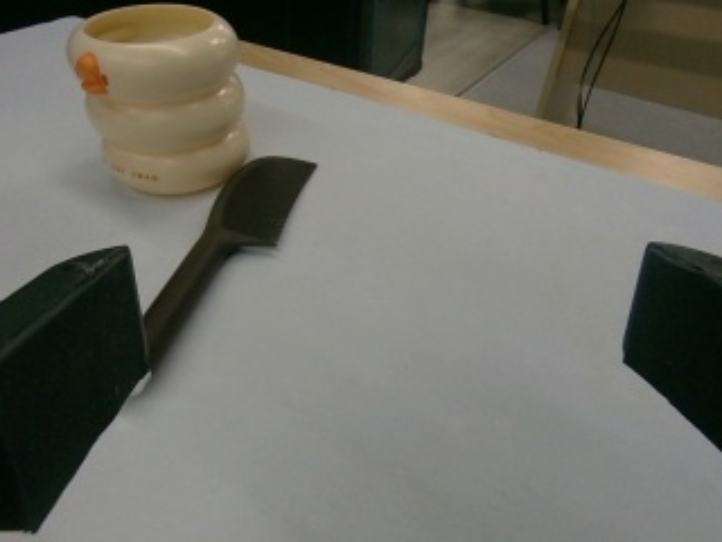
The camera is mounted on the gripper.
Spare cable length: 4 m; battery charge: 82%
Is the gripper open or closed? Open
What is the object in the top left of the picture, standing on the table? A cream, ringed cup-like container
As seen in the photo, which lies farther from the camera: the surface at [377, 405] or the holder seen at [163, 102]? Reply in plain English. The holder seen at [163, 102], by depth.
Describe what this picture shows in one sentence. Two dark gripper fingers reach over a white-covered table holding a dark spatula and a cream cup-like container made of stacked rounded rings.
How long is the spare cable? 4 m
